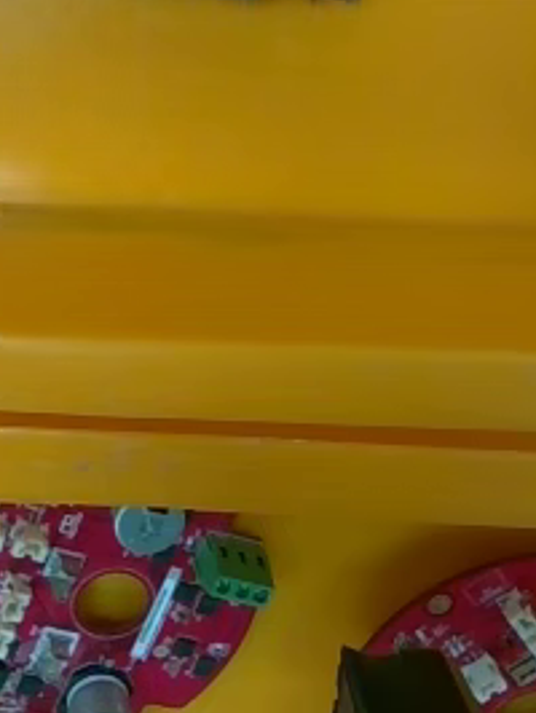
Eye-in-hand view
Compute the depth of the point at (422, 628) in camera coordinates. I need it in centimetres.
It's about 27.5 centimetres away.
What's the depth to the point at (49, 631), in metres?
I'd estimate 0.269 metres.
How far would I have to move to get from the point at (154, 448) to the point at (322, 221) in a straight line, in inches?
The distance is about 3.1 inches.
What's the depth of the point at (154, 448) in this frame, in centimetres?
The camera is 19.2 centimetres from the point at (154, 448).
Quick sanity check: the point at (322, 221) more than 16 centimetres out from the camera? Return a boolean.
true
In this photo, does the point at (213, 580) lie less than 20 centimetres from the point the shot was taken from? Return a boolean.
false
